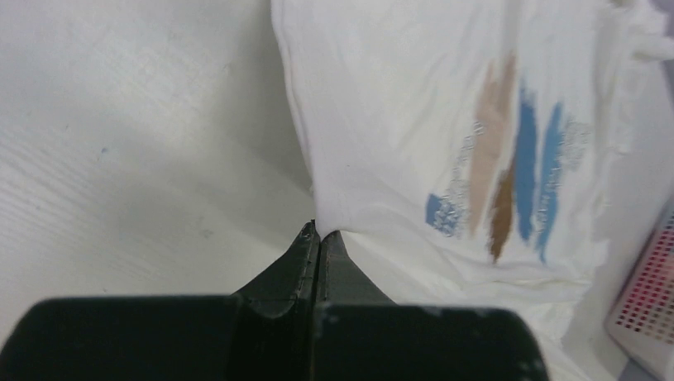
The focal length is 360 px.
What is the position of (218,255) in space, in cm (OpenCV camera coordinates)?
(-9.4, 5.2, 28.4)

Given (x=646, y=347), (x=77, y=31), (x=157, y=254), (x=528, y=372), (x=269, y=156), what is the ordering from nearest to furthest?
(x=528, y=372)
(x=77, y=31)
(x=157, y=254)
(x=269, y=156)
(x=646, y=347)

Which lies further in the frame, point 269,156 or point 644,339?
point 644,339

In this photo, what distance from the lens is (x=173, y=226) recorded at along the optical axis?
10.41 inches

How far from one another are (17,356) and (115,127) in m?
0.247

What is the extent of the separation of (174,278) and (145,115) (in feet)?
0.399

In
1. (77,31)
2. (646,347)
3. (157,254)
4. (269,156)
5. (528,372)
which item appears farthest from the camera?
(646,347)

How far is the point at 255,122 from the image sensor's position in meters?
0.284

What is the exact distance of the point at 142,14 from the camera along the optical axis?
0.236 m

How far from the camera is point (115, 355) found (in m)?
0.030

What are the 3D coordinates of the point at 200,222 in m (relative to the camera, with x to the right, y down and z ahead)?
(-0.105, 0.025, 0.273)

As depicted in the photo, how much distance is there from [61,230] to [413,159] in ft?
0.870

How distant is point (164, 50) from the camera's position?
24.5 cm

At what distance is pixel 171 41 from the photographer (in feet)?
0.809

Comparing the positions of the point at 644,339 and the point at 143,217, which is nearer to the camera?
the point at 143,217

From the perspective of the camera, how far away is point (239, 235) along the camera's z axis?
29.0cm

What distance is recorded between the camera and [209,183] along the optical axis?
0.896 ft

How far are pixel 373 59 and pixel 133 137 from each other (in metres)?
0.186

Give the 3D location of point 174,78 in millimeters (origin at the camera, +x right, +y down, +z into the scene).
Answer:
(-115, -79, 250)

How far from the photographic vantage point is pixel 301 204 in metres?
0.314

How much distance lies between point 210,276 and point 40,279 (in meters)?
0.108

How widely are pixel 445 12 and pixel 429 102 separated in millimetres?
81

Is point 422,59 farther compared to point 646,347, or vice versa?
point 646,347
